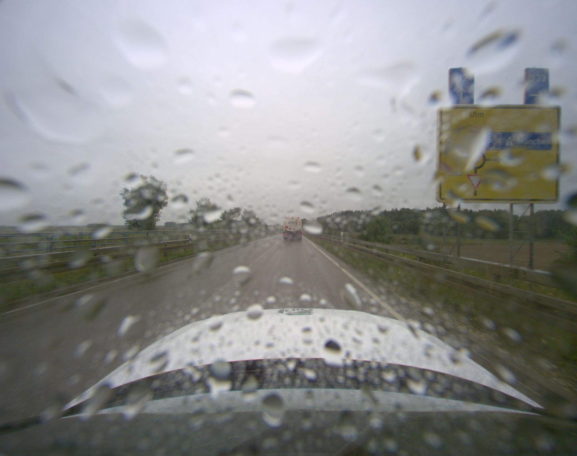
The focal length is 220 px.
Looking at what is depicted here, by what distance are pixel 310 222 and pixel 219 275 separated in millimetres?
21174

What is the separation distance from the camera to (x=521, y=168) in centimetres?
531

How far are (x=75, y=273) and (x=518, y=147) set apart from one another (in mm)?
12619

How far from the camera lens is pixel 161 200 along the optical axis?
19933mm

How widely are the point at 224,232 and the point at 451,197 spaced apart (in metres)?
29.7

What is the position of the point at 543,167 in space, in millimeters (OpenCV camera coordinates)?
(6181, -1433, 5315)

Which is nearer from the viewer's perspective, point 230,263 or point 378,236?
point 230,263

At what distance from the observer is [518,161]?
532 cm

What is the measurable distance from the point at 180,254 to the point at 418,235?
1098 centimetres

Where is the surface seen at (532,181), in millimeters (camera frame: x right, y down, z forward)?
(5905, -1108, 5313)

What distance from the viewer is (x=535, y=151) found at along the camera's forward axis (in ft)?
17.4

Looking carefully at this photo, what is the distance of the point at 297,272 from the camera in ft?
24.0

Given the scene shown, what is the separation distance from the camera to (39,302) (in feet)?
15.8

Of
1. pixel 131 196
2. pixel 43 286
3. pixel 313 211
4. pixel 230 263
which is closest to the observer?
pixel 43 286

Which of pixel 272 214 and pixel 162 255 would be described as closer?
pixel 162 255

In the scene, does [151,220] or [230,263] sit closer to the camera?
[230,263]

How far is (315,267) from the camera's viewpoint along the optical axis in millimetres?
8384

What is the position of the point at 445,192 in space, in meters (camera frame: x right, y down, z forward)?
(3.79, -0.83, 5.35)

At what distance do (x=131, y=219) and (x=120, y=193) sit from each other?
2393 millimetres

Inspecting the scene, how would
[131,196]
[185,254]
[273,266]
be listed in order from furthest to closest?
[131,196], [185,254], [273,266]

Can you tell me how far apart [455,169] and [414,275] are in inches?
112

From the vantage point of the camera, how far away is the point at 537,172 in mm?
5313

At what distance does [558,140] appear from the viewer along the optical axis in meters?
5.25
